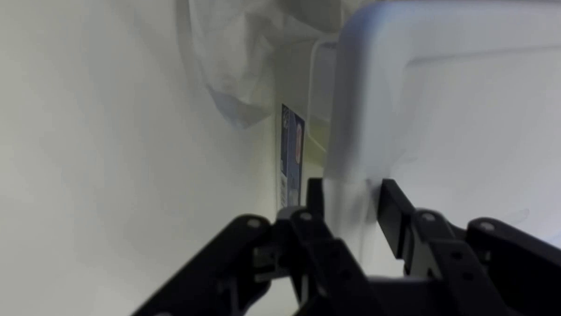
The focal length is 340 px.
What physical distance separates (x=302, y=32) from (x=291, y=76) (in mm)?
33

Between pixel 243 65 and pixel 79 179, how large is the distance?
0.415 feet

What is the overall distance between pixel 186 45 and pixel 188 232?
5.25 inches

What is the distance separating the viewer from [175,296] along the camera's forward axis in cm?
8.6

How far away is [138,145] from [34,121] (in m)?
0.055

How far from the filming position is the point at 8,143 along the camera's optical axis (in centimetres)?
19.0

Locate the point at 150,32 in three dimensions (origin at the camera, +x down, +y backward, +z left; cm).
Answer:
(-7.3, -20.1, 7.5)

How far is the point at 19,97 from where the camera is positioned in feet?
0.607

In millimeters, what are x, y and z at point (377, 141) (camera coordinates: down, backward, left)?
(-8, -159, -45)

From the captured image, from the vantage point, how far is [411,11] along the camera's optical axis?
14.2cm

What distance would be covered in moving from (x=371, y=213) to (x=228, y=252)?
9.2 centimetres

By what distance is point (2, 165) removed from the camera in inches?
7.55

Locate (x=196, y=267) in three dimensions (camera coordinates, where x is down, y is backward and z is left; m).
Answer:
(0.031, -0.097, 0.024)

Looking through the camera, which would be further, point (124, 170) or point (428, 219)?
point (124, 170)

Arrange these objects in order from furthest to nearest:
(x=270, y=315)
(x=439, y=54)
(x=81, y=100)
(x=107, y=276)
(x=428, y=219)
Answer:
(x=270, y=315)
(x=107, y=276)
(x=81, y=100)
(x=439, y=54)
(x=428, y=219)

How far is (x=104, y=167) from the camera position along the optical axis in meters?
0.216

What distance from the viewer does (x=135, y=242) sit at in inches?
9.51

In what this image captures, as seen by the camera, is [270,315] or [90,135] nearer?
[90,135]

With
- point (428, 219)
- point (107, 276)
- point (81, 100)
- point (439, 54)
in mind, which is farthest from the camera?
point (107, 276)

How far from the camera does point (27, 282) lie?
0.717 ft

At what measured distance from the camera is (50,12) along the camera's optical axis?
0.586 ft

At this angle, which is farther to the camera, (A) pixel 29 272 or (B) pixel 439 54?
(A) pixel 29 272

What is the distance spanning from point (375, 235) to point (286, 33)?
155mm
